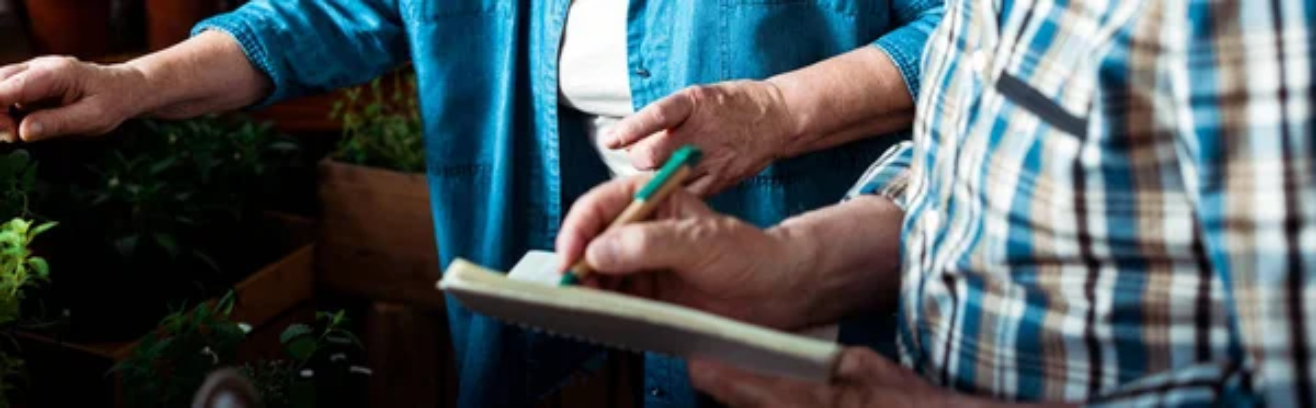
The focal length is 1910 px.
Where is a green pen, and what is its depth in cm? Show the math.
Location: (645, 200)
Endpoints: (564, 284), (696, 148)
Size in pixels = √((696 - 564)² + (284 - 148)²) = 190 px
Actual size ≈ 9.8 cm
Distance from the camera = focal length · actual size / size in pixels = 1910 · 9.8 / 190 = 98.5 cm
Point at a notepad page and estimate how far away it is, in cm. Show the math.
Location: (637, 325)
Endpoints: (439, 286), (834, 365)
Size in pixels = √((834 - 439)² + (365 - 286)²) = 403 px
Actual size ≈ 19.4 cm
Distance from the camera = focal length · actual size / size in pixels = 1910 · 19.4 / 403 = 91.9 cm
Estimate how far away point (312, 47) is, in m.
1.421
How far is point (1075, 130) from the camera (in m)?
0.928
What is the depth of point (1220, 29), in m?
0.848
